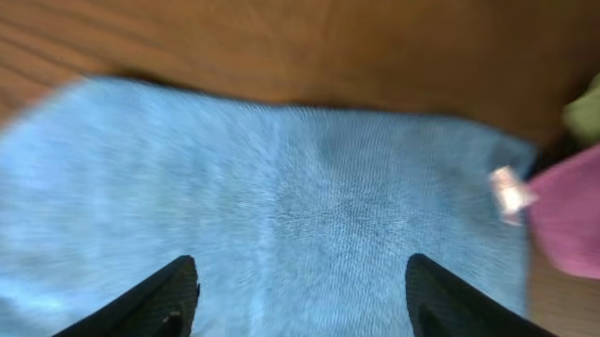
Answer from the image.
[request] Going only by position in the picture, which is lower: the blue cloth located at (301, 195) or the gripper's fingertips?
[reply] the gripper's fingertips
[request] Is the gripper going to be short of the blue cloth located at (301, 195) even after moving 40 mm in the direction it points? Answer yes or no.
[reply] yes
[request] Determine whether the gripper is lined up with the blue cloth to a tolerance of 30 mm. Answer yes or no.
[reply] yes
